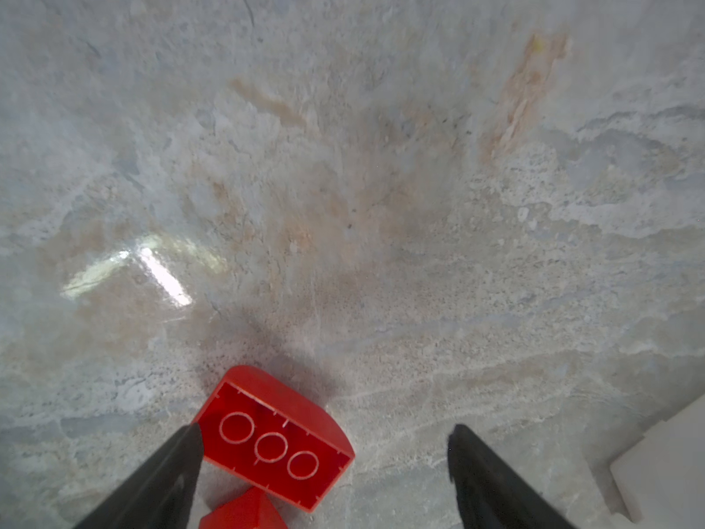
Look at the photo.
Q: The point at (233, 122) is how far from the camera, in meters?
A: 0.107
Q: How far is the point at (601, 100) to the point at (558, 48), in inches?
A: 1.2
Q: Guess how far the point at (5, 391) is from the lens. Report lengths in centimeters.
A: 10.5
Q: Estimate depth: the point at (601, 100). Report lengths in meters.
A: 0.143
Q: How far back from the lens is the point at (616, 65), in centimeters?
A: 14.1
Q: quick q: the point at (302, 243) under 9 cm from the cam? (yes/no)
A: No
